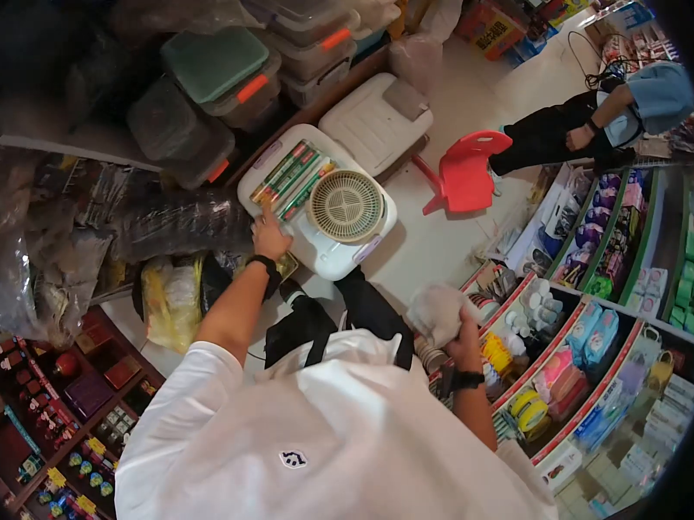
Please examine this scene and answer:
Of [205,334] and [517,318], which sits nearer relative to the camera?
[205,334]

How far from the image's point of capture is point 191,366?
27.1cm

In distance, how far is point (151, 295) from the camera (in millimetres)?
792

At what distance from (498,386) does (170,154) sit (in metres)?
1.42

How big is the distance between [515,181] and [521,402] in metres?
1.34

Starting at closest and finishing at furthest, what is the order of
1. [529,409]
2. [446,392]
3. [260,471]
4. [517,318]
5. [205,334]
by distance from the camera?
1. [260,471]
2. [205,334]
3. [446,392]
4. [529,409]
5. [517,318]

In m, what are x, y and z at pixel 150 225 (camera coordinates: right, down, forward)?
(-0.588, -0.102, 0.635)

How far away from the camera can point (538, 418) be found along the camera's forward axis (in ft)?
1.94

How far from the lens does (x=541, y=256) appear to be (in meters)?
1.15

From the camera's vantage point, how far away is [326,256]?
0.85 meters

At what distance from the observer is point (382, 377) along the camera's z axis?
37.2cm

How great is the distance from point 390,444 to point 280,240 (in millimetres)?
495

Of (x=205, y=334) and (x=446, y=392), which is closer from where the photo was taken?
(x=205, y=334)

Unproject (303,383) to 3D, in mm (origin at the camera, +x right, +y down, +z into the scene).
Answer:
(-66, 199, 391)

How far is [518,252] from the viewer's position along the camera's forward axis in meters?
1.21

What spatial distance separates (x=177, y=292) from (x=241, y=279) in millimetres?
557

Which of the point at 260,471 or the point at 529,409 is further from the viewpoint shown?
the point at 529,409

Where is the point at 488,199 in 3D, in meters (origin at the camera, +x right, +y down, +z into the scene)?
(0.662, -0.274, 1.089)

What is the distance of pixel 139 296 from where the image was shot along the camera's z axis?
3.000 ft

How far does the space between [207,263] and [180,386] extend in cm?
112.0

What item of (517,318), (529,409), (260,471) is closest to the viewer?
(260,471)

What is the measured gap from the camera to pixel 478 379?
0.47 m

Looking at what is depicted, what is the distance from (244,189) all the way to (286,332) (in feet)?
1.54
